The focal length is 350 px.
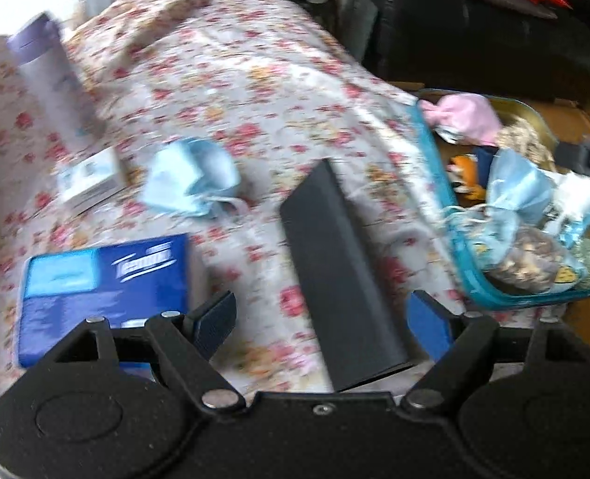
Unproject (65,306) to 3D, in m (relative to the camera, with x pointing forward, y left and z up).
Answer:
(0.201, 0.160, -0.049)

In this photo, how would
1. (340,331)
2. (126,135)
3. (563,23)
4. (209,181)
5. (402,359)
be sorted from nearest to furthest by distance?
1. (402,359)
2. (340,331)
3. (209,181)
4. (126,135)
5. (563,23)

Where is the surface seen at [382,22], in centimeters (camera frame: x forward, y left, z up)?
(79.1, -23.1, 59.0)

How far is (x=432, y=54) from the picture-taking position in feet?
2.80

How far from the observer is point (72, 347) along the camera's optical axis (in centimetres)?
7.8

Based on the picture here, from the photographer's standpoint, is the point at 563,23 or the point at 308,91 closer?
the point at 308,91

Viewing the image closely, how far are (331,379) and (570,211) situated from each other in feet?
0.92

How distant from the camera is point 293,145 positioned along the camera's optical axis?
351 mm

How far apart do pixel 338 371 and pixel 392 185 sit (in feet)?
0.62

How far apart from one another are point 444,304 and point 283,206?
0.16 m

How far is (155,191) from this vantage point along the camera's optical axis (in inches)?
11.70

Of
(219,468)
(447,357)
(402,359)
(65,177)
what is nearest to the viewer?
(219,468)

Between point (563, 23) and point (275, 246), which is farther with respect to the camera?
point (563, 23)

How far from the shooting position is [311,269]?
249 millimetres

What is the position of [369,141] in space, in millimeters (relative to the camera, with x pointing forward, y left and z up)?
(365, -81, 108)

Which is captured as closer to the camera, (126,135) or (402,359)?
(402,359)

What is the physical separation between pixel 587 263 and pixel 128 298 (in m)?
0.39

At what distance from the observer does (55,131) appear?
0.37 m

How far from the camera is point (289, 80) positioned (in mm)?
410

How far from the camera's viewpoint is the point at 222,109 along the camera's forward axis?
1.267 feet

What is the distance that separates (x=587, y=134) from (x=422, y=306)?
54.84 inches

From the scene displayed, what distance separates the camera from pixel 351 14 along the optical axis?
941 mm

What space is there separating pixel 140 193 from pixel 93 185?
51 millimetres
